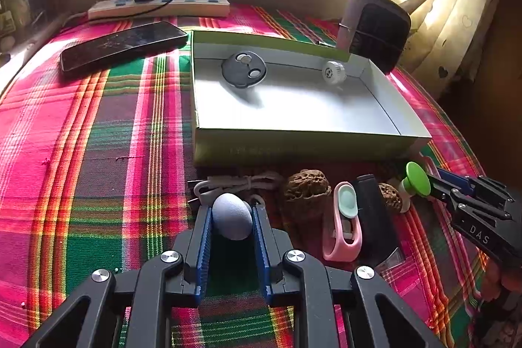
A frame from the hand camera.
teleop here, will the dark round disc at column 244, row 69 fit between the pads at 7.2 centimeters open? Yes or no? Yes.
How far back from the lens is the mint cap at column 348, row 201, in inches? Roughly 4.9 inches.
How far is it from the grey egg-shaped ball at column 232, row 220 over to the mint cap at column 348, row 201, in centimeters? Just about 7.3 centimeters.
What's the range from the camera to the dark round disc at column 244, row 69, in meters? Close to 0.205 meters.
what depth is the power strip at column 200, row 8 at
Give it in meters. It's roughly 0.336 meters from the lens.
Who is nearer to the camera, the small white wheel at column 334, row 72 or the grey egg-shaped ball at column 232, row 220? The grey egg-shaped ball is nearer.
